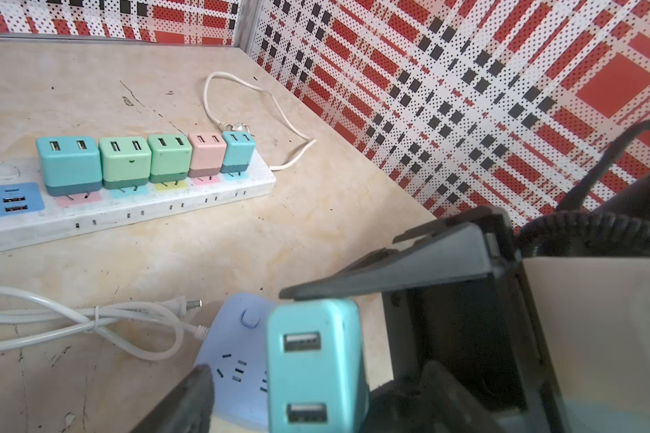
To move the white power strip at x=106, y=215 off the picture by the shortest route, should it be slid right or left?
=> Left.
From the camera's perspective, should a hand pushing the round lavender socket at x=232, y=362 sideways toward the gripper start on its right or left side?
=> Left.
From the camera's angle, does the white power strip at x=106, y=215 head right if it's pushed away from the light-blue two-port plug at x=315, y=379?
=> No.
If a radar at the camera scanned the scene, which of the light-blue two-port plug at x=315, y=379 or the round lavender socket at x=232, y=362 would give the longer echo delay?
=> The round lavender socket.
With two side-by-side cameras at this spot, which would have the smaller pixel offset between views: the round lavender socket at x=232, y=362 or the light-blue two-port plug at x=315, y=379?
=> The round lavender socket.
